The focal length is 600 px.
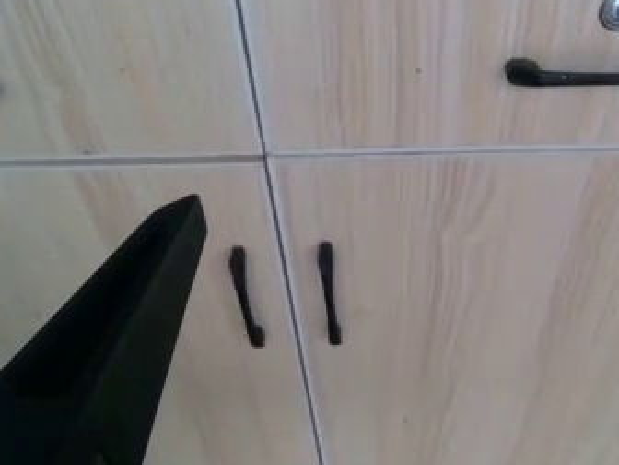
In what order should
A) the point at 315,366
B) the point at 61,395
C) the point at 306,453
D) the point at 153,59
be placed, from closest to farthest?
the point at 61,395
the point at 153,59
the point at 315,366
the point at 306,453

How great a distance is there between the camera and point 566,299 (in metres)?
0.581

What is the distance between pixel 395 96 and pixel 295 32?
7.9 centimetres

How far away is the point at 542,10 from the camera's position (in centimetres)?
35.8

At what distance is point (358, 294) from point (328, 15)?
288 millimetres

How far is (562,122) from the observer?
16.55 inches

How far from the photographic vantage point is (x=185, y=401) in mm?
768

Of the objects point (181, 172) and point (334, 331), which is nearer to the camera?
point (181, 172)

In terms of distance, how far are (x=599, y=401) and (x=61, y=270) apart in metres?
0.652

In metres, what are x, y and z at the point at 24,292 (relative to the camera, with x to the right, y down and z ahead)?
(-0.259, 0.056, 0.607)

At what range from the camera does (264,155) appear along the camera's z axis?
1.508ft

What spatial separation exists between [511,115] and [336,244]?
7.44 inches

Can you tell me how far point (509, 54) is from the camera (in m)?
0.382

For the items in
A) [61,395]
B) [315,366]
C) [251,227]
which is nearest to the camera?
[61,395]

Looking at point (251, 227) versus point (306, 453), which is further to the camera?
point (306, 453)

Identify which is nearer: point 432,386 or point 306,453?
point 432,386

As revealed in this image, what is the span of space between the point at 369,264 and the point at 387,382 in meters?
0.228

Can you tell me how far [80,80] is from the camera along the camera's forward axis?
419 millimetres

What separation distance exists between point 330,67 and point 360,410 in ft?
1.659

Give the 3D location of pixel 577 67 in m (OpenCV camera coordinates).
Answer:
(0.180, -0.111, 0.385)

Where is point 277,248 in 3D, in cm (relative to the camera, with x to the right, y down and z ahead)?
(-2.5, 1.5, 53.6)

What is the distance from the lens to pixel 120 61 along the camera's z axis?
40.6cm

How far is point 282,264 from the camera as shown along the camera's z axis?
1.821 ft
